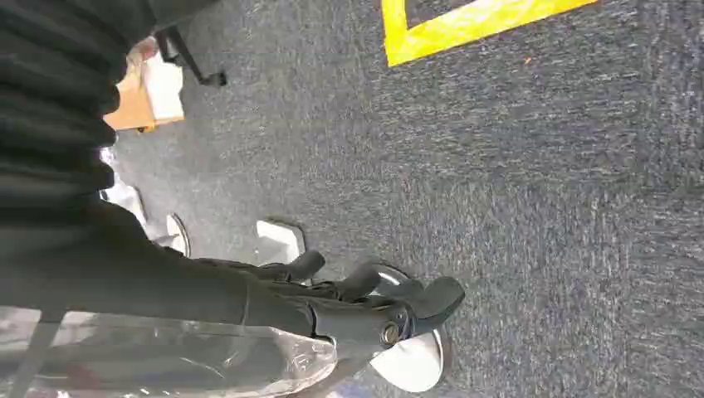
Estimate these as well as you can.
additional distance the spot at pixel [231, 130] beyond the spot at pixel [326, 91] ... 0.44 meters
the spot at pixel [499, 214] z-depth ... 0.67 meters
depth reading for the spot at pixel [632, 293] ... 0.54 meters
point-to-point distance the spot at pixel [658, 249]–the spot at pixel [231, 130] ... 1.30 meters
